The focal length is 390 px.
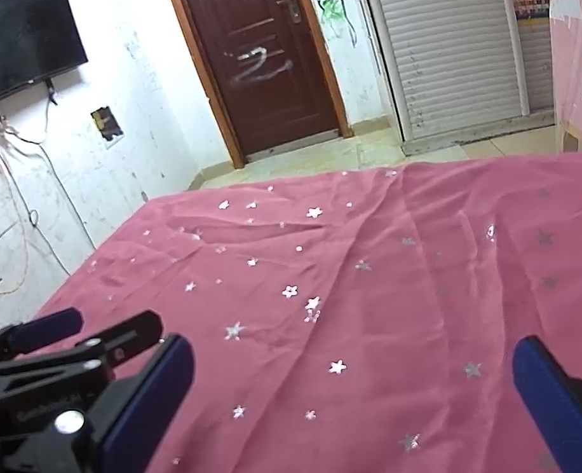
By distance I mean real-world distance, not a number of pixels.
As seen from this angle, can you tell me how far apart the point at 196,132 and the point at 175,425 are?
9.277ft

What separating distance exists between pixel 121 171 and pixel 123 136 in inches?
8.83

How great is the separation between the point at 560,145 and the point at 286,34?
183.7cm

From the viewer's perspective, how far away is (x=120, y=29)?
6.897ft

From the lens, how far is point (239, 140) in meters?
2.819

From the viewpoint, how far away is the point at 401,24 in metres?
1.707

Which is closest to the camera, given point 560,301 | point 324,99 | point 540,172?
point 560,301

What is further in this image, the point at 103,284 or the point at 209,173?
the point at 209,173

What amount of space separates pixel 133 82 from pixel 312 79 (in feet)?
3.933

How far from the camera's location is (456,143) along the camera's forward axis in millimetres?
2002

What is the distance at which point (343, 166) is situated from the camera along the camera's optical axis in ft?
7.402

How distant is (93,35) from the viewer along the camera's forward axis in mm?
1820

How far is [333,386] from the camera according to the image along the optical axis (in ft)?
0.565

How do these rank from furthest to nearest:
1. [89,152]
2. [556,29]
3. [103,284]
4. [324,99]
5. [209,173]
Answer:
[209,173], [324,99], [89,152], [556,29], [103,284]

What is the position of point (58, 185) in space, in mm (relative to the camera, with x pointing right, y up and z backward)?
(-1037, 217, -1498)

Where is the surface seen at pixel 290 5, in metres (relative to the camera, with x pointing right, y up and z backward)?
(-0.057, 1.512, -2.264)

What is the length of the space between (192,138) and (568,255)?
2.887m

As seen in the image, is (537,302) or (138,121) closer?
(537,302)

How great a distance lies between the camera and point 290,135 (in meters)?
2.755

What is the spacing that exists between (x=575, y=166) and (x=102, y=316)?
15.56 inches

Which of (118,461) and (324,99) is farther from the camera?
(324,99)

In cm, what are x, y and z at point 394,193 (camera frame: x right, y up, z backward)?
(8.0, 3.4, -29.5)

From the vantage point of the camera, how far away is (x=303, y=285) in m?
0.244
